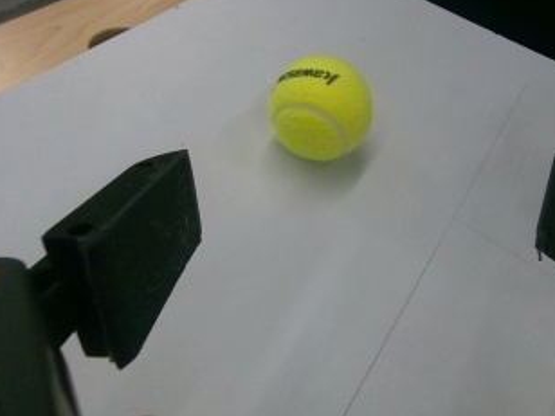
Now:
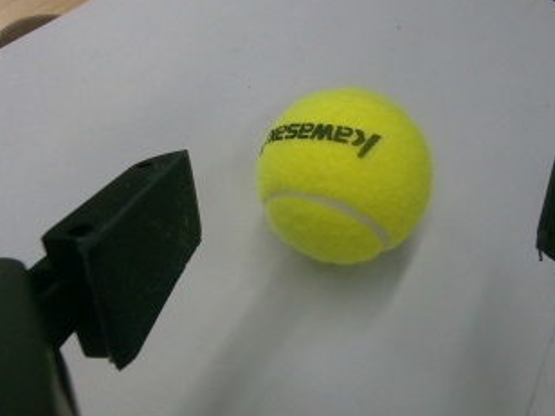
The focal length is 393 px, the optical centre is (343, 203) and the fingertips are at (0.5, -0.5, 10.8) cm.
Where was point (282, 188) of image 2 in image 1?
[285, 103]
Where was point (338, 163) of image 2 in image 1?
[315, 87]
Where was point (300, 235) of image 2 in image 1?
[294, 131]
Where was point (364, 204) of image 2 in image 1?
[330, 109]
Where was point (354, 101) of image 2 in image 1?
[325, 59]
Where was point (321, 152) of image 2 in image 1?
[306, 82]
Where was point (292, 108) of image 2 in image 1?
[291, 65]
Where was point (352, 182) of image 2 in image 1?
[323, 97]
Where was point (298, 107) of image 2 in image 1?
[294, 63]
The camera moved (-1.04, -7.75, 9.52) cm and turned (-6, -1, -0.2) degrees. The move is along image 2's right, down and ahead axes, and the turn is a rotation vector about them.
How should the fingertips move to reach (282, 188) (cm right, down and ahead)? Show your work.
Same point in image 1: (285, 103)
Lens distortion: small
With the camera's turn undone = (285, 103) rotated by (6, 1, 0.2) degrees = (291, 58)
Shift in y = 58 - 188 = -130 px
Pixels from centre = 58 - 203 = -145 px
Depth = (focal length * move down - pixels from centre * move ahead) / shift = (393 * (-7.75) - (-145) * 9.52) / (-130) = (-3045.75 - (-1380.4)) / (-130) = -1665.35 / (-130) = 12.8 cm
Right of the camera = (x - centre x) * depth / focal length = (282 - 343) * 12.8 / 393 = -2.0 cm
Down from the camera = (y - centre y) * depth / focal length = (188 - 203) * 12.8 / 393 = -0.5 cm
Offset = (right, down, depth) - fingertips = (-2.0, -0.5, 12.8) - (0.5, -0.5, 10.8) = (-2.5, 0.0, 2.0) cm
Between the fingers? no
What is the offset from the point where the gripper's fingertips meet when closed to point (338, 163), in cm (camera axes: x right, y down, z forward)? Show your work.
Same point in image 1: (315, 87)
Lens distortion: small
With the camera's turn undone = (315, 87) rotated by (6, 1, 0.2) degrees = (321, 41)
Shift in y = 41 - 163 = -122 px
Pixels from centre = 41 - 203 = -162 px
Depth = (focal length * move down - pixels from centre * move ahead) / shift = (393 * (-7.75) - (-162) * 9.52) / (-122) = (-3045.75 - (-1542.24)) / (-122) = -1503.51 / (-122) = 12.3 cm
Right of the camera = (x - centre x) * depth / focal length = (338 - 343) * 12.3 / 393 = -0.2 cm
Down from the camera = (y - centre y) * depth / focal length = (163 - 203) * 12.3 / 393 = -1.3 cm
Offset = (right, down, depth) - fingertips = (-0.2, -1.3, 12.3) - (0.5, -0.5, 10.8) = (-0.7, -0.8, 1.5) cm
Between the fingers? no
